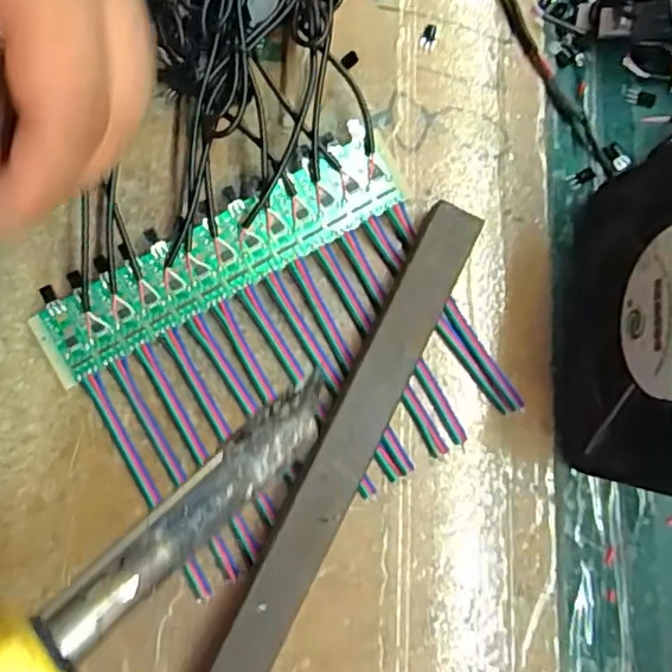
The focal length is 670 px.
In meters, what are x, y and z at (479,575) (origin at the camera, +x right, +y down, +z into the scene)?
(0.052, 0.090, 0.283)

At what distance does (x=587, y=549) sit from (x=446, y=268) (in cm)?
12.3

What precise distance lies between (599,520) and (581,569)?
0.02 metres

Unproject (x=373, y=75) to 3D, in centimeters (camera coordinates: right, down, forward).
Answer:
(1.6, -11.6, 29.2)

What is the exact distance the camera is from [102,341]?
262 mm

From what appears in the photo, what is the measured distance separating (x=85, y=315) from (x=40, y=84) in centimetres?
13.4

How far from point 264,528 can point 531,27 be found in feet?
0.81

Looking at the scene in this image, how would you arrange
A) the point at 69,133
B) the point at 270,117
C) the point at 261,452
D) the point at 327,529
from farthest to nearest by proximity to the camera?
the point at 270,117, the point at 327,529, the point at 261,452, the point at 69,133

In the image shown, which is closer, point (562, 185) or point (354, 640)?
point (354, 640)

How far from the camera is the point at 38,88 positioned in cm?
14.0

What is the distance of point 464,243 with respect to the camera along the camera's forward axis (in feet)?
0.91

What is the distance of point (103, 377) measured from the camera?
264mm

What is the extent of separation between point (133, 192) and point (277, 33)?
97 mm

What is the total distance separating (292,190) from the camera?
10.77 inches

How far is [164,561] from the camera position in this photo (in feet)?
0.54

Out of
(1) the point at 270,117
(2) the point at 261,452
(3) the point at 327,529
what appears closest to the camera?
(2) the point at 261,452

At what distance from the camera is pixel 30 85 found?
0.14 meters

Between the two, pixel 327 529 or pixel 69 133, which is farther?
pixel 327 529

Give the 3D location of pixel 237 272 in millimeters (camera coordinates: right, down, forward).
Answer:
(-41, -27, 272)

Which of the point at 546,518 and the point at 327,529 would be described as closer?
the point at 327,529

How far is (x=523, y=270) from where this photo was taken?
0.30 m

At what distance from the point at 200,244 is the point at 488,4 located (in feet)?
0.56

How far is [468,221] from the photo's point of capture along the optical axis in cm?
27.6
